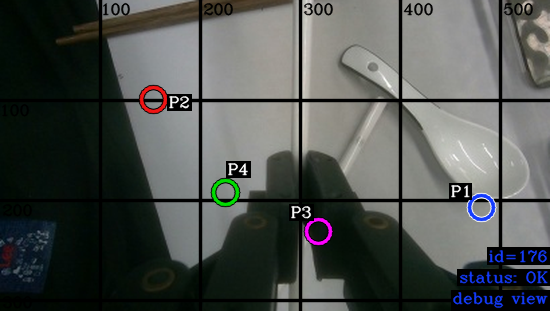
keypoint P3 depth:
7.9 cm
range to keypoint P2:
17.5 cm
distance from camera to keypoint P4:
17.9 cm
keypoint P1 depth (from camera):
19.6 cm
